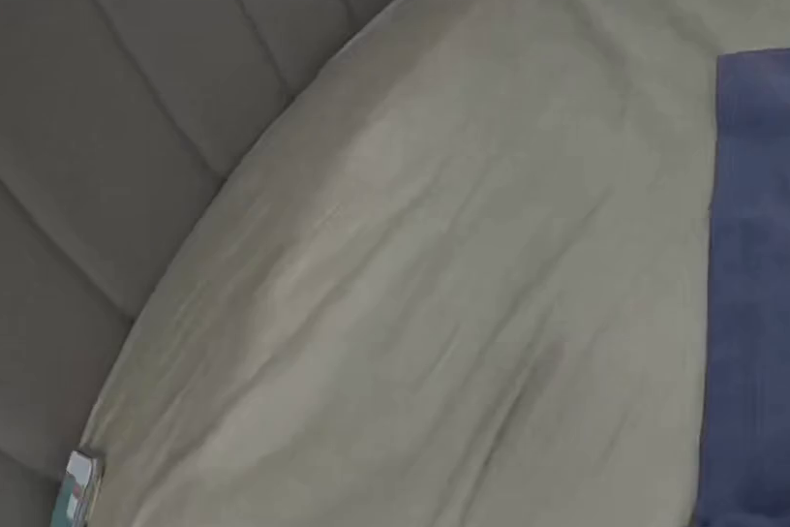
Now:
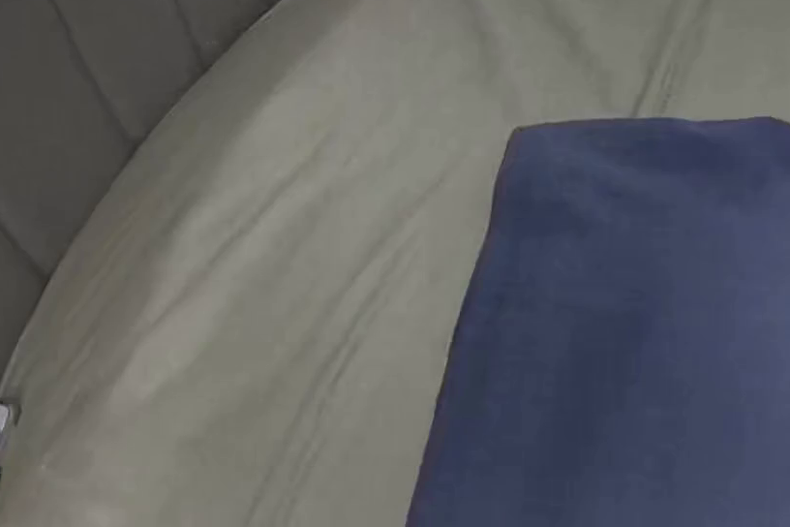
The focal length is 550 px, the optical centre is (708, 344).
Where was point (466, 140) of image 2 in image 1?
[616, 158]
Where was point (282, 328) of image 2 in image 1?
[421, 381]
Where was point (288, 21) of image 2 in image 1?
[380, 44]
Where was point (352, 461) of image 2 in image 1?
out of view
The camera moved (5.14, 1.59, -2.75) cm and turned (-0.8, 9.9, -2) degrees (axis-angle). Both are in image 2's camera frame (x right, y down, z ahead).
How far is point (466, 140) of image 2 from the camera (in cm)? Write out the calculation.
Same point in image 1: (616, 158)
Lens distortion: too large to triangulate
Depth by eye ≈ 29.0 cm
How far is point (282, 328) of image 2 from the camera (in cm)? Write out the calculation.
Same point in image 1: (421, 381)
Lens distortion: too large to triangulate
Depth by eye ≈ 22.0 cm
